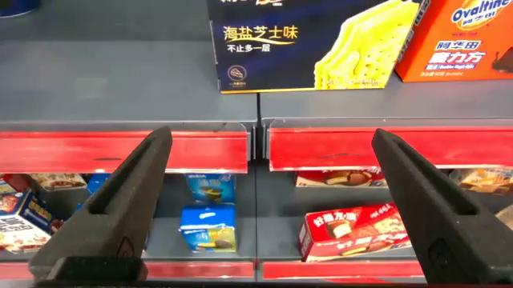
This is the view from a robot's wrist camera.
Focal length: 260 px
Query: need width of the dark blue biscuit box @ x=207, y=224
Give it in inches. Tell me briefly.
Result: About 3.8in.
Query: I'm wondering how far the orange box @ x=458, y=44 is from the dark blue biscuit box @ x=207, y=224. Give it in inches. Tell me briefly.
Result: Around 16.8in.
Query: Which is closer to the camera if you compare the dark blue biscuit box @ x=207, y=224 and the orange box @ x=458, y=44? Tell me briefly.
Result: The orange box is closer to the camera.
